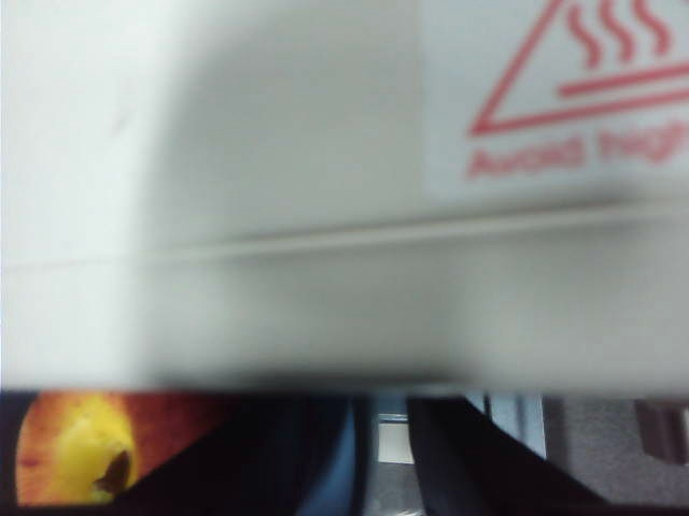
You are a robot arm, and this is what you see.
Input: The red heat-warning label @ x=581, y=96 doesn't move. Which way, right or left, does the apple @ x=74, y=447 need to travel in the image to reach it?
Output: right
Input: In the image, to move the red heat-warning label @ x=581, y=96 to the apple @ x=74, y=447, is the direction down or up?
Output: down
